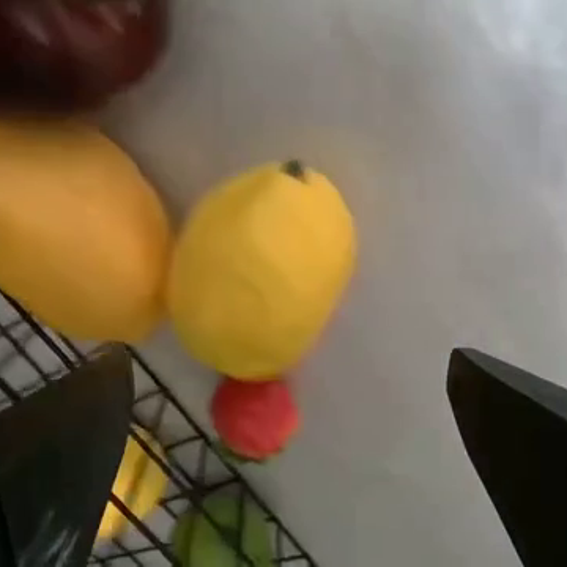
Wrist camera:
Measured at the fingertips, my distance to the small red tomato at (254,410) is 7.6 cm.
